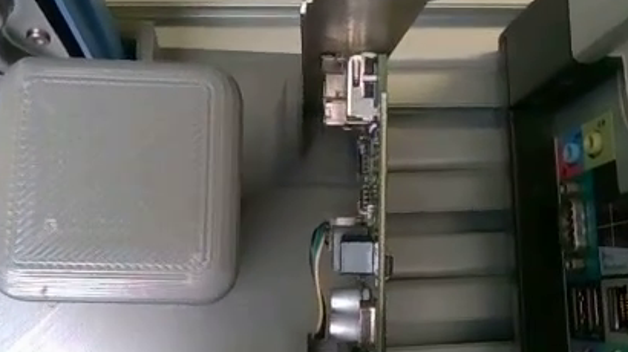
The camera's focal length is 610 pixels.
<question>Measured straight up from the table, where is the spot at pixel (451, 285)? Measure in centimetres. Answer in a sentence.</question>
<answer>Its height is 0.0 cm.</answer>
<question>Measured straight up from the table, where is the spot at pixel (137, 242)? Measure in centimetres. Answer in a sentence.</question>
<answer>It's 14.2 cm up.</answer>
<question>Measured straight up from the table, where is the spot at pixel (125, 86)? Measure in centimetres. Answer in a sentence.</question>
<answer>Its height is 14.2 cm.</answer>
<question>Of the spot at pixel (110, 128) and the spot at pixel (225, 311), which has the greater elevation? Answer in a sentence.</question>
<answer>It's the spot at pixel (110, 128).</answer>
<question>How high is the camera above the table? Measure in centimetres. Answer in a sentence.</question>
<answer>It's 20.8 cm up.</answer>
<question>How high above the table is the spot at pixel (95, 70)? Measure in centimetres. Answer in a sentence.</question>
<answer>Its height is 14.1 cm.</answer>
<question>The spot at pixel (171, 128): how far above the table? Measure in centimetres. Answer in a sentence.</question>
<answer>Its height is 14.2 cm.</answer>
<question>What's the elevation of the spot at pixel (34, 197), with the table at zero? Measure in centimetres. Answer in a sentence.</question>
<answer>It's 14.0 cm up.</answer>
